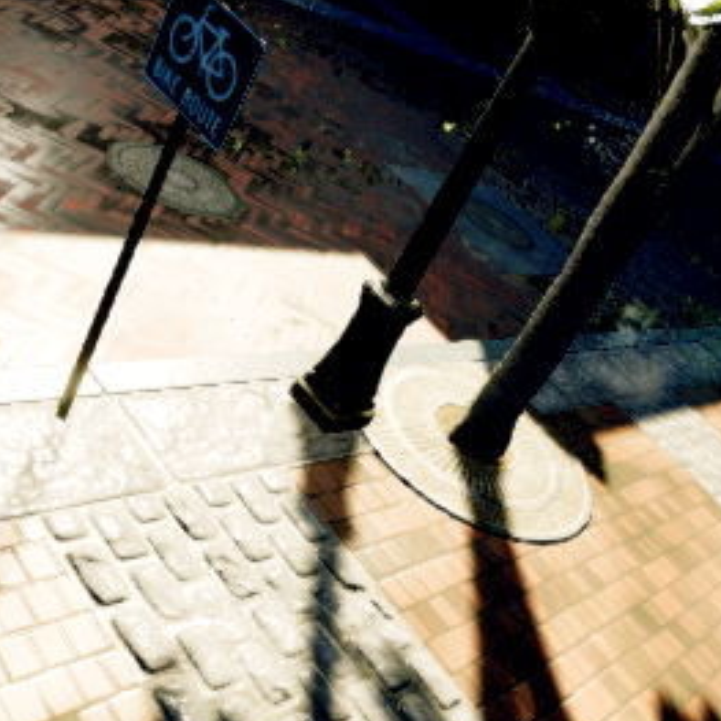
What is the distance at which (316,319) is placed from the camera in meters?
6.45

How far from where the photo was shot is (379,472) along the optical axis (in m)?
5.06

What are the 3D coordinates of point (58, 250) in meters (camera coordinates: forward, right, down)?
(5.68, -1.74, -0.64)

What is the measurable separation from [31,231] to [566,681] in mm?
4061

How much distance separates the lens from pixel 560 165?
48.4 ft

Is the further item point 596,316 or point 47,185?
point 596,316

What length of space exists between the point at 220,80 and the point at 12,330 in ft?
7.06

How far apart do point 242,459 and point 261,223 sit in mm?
3149

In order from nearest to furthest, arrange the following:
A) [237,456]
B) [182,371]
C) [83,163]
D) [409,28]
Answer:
[237,456], [182,371], [83,163], [409,28]

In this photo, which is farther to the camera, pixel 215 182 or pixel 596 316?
pixel 596 316

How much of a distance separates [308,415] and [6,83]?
389cm

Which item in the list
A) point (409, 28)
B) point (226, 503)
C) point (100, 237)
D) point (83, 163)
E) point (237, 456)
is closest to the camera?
point (226, 503)

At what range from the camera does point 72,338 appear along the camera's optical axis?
505cm

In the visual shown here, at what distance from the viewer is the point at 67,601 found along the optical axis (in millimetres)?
3535

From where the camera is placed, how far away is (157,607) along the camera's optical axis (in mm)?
3649

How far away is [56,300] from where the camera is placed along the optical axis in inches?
207

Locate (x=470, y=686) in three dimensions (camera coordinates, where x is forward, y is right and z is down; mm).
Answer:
(4017, 523, 1524)

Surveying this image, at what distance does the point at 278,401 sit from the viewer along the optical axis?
5.15 metres

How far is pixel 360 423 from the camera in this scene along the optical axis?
17.2 feet

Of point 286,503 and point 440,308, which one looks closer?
point 286,503

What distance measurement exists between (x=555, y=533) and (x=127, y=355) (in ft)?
8.84

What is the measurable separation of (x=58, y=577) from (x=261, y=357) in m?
2.08

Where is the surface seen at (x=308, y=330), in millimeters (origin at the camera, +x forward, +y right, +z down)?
(6269, -319, -200)
